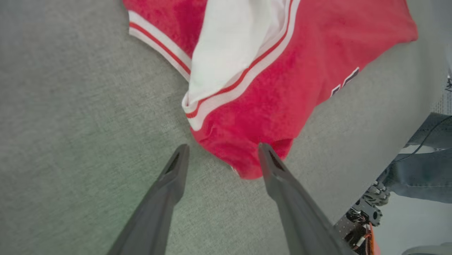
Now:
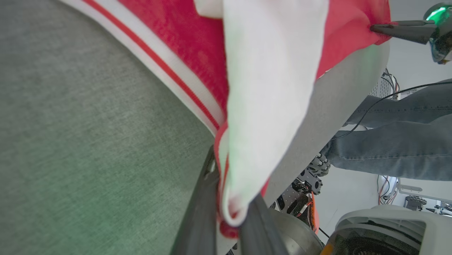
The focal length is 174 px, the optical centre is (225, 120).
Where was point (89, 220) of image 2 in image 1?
[197, 237]
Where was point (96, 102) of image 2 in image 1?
[202, 163]
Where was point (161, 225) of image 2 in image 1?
[238, 245]
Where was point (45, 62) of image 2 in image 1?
[178, 143]
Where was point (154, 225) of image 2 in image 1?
[234, 245]
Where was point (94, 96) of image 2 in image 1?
[202, 160]
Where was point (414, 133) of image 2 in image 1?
out of view
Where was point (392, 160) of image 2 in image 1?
out of view
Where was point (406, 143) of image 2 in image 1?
out of view
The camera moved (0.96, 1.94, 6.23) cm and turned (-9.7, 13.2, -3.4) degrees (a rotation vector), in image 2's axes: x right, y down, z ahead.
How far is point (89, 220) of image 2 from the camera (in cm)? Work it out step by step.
Same point in image 1: (197, 237)
Lens distortion: too large to triangulate
Depth by eye ~ 9.0 cm
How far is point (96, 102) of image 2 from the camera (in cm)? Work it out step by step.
Same point in image 1: (202, 163)
Lens distortion: small
Corrected for the turn = (202, 163) rotated by (9.7, -13.2, 3.4) degrees = (159, 132)
Shift in x = 159 - 96 = 63 px
Pixels from centre = 159 - 225 = -66 px
Depth = (focal length * move right - pixels from centre * move ahead) / shift = (174 * 0.96 - (-66) * 6.23) / 63 = (167.04 - (-411.18)) / 63 = 578.22 / 63 = 9.2 cm
